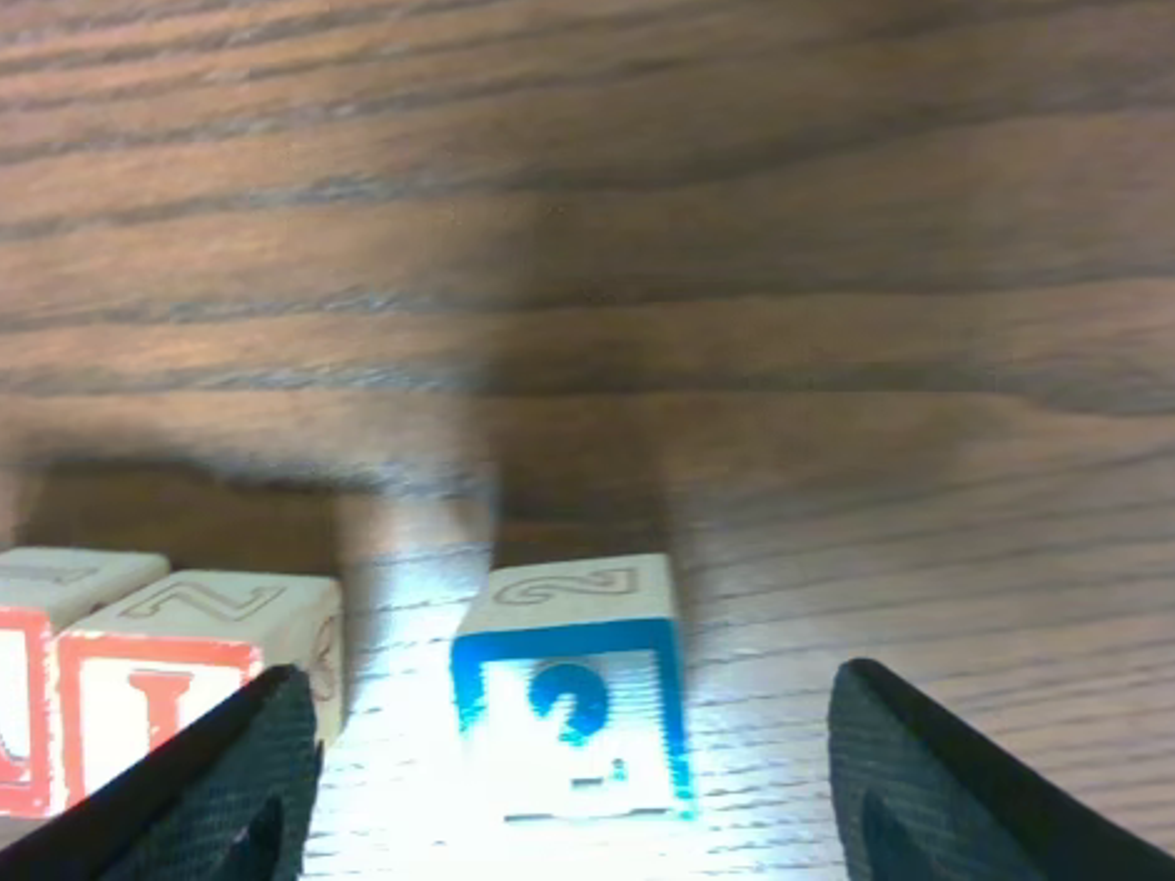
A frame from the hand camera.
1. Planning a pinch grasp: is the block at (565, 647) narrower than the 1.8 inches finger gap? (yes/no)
Yes.
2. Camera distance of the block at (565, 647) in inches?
~4.0 inches.
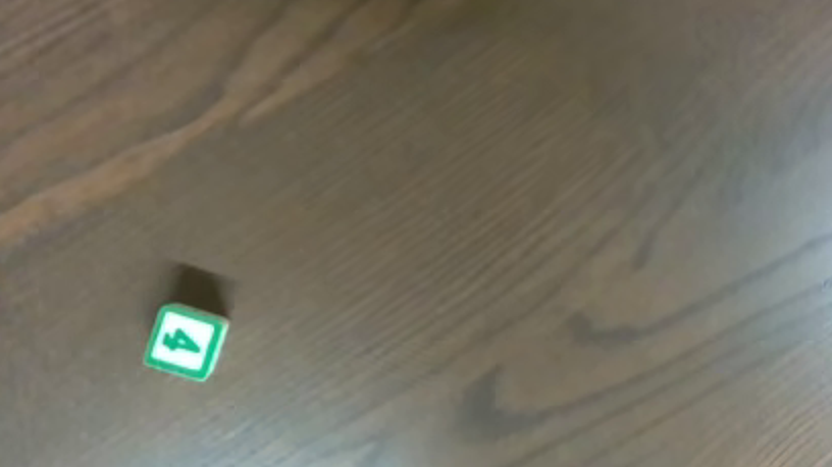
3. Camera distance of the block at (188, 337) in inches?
~12.1 inches.
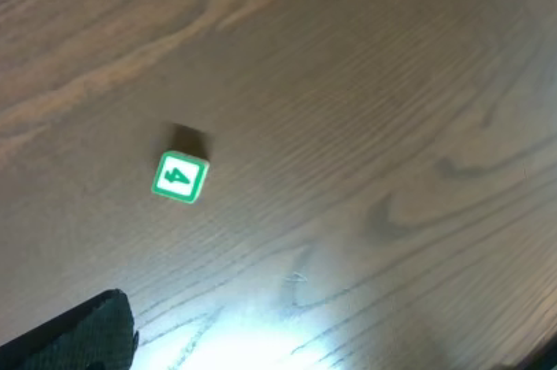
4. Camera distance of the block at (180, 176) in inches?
~12.1 inches.
